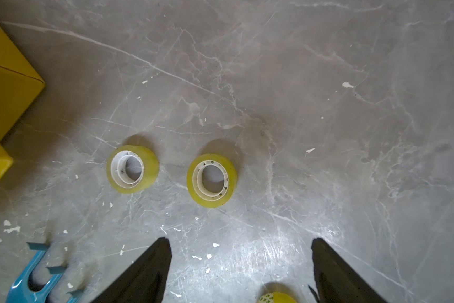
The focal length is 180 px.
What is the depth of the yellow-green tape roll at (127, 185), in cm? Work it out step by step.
Real span ≈ 5.0 cm
Opposite edges: (106, 169), (158, 169)
Span in the image = 158 - 106 = 52 px
Depth = focal length * real span / span in the image = 180 * 5.0 / 52 = 17.3 cm
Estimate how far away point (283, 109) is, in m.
0.176
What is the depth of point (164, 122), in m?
0.191
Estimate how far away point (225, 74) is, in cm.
18.5
